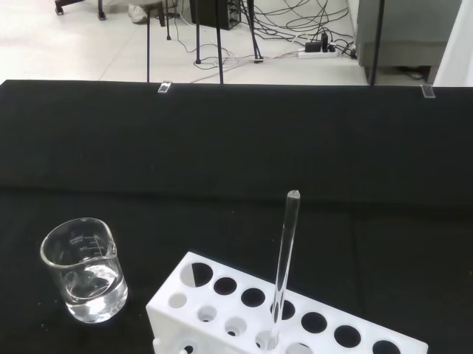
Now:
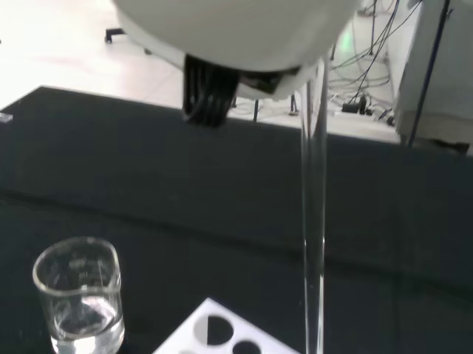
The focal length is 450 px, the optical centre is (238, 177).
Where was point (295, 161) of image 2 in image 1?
[256, 116]
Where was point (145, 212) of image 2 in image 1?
[127, 186]
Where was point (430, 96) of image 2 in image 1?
[387, 25]
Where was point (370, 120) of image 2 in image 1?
[334, 56]
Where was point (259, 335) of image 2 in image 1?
[233, 272]
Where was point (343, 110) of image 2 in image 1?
[306, 50]
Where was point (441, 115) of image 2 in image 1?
[400, 42]
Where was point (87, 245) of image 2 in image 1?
[82, 224]
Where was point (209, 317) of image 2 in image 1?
[193, 264]
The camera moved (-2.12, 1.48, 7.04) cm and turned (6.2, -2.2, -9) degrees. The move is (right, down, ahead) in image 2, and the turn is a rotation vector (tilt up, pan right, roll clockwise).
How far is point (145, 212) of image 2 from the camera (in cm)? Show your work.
Match in image 1: (127, 186)
Lens distortion: small
Corrected for the turn = (127, 186) rotated by (-6.2, 2.2, 9) degrees = (141, 218)
Parallax in y = 218 - 212 = 6 px, too small to triangulate
Depth ~ 60.4 cm
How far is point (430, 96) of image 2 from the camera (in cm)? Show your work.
Match in image 1: (387, 25)
Lens distortion: small
Corrected for the turn = (387, 25) rotated by (-6.2, 2.2, 9) degrees = (420, 101)
Parallax in x = 420 - 430 = -10 px
Pixels from centre = 420 - 238 = 182 px
Depth = (focal length * move right - pixels from centre * move ahead) / parallax = (450 * (-2.12) - 182 * 7.04) / (-10) = (-954 - 1281.28) / (-10) = -2235.28 / (-10) = 223.5 cm
